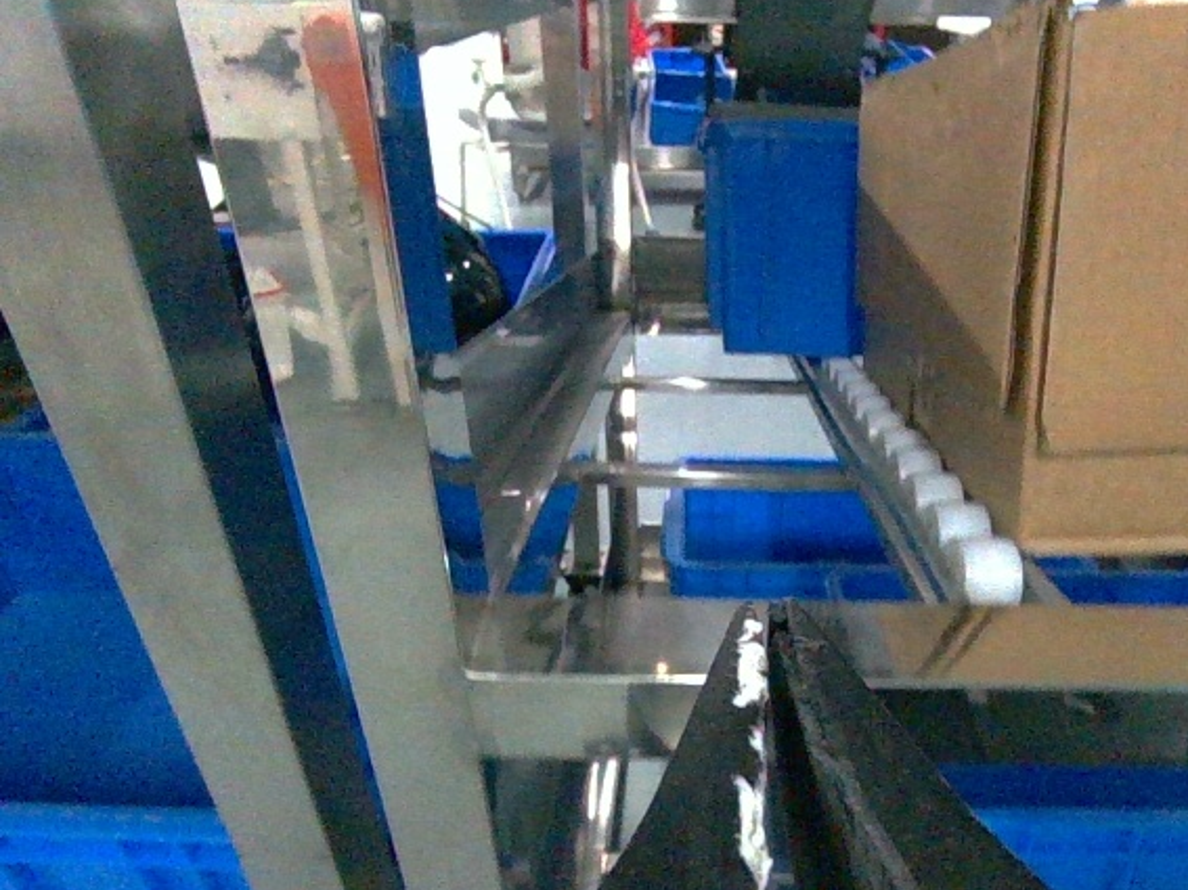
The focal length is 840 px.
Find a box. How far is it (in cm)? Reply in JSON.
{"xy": [1101, 260], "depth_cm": 29.0}
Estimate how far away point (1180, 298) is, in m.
0.29
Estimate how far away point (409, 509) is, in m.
0.23
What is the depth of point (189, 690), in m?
0.26
